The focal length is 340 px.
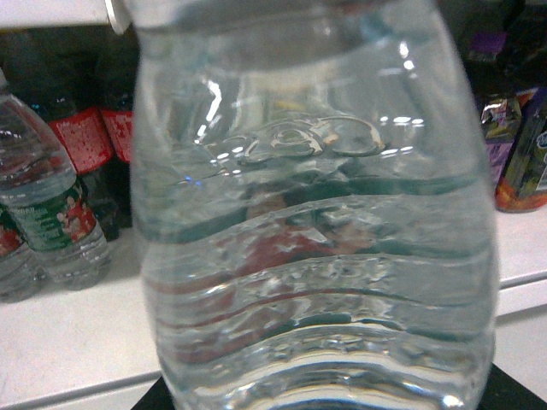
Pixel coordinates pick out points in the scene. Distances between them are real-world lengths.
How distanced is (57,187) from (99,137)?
78 mm

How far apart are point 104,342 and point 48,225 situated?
120mm

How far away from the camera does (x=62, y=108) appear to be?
0.317 meters

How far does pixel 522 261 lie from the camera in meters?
0.383

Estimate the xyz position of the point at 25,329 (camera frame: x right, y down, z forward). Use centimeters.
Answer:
(-24.9, 11.4, 33.1)

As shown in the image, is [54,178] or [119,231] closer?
[54,178]

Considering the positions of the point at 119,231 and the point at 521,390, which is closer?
the point at 521,390

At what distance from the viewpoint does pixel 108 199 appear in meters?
0.378

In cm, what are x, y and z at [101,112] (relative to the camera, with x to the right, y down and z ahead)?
(-17.9, -10.1, 34.0)

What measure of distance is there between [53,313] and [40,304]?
0.070 ft

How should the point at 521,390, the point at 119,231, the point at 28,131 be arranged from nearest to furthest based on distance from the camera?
the point at 521,390 < the point at 28,131 < the point at 119,231

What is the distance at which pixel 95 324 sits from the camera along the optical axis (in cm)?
33.5

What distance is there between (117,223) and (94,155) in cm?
9.0

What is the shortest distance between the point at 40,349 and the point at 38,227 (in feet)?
0.379

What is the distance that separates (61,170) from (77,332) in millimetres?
157

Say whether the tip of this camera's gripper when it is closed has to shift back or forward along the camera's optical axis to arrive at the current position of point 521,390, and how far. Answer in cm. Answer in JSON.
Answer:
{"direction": "back", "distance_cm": 3.9}

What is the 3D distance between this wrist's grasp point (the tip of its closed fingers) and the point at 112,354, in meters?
0.284

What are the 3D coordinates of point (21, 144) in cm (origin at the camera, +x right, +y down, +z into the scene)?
(-20.7, -5.5, 27.1)

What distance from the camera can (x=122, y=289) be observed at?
366 mm

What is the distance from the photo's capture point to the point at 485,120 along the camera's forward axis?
380 mm

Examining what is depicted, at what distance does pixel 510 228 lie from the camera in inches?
16.62

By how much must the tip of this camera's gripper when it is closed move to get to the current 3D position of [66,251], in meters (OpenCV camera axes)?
(-0.212, 0.014, 0.221)

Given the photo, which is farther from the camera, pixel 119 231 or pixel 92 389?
pixel 119 231

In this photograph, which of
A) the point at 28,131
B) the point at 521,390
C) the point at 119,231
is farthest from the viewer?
the point at 119,231

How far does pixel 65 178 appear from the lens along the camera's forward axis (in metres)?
0.295

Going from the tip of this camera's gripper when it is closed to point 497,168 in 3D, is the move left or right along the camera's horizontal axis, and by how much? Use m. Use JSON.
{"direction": "right", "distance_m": 0.257}

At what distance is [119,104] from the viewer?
331 mm
